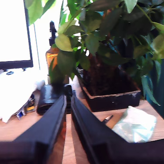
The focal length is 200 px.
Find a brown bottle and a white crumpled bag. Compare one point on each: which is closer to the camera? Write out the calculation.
Brown bottle: at (52, 56), depth ≈ 53.2 cm
White crumpled bag: at (135, 124), depth ≈ 37.7 cm
Depths: 37.7 < 53.2
Closer: white crumpled bag
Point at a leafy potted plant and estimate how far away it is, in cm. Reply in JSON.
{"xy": [115, 27], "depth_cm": 39.5}
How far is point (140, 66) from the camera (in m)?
0.51
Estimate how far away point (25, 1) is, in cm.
41.9
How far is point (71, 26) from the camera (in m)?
0.42
